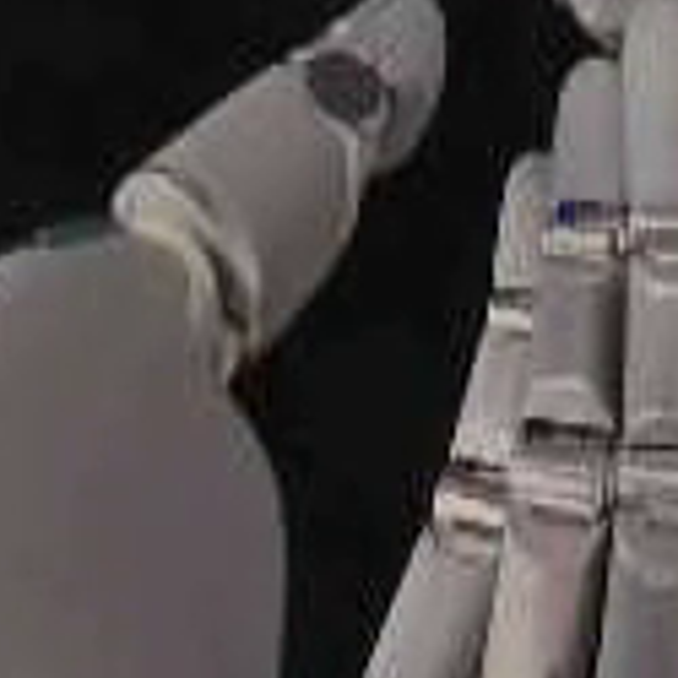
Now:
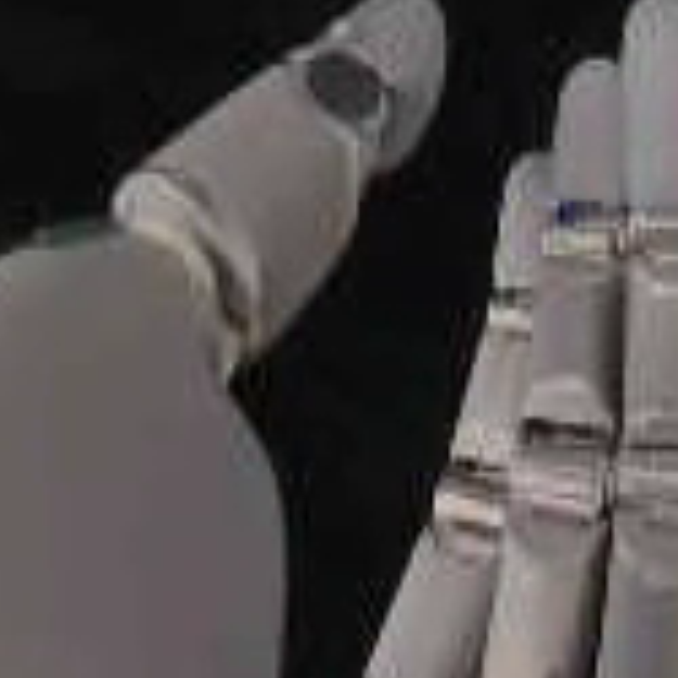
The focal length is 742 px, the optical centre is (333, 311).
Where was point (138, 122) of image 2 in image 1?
[140, 119]
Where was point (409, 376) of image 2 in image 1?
[412, 378]
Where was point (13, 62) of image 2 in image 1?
[36, 44]
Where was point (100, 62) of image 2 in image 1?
[122, 50]
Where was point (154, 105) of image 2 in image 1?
[174, 97]
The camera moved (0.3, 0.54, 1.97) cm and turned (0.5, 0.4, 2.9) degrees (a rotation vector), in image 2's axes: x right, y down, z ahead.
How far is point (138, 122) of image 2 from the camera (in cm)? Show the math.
In image 1: (140, 119)
Lens distortion: too large to triangulate
Depth: about 78.3 cm
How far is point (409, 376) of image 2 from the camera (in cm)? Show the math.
In image 1: (412, 378)
Lens distortion: too large to triangulate
Depth: about 63.1 cm
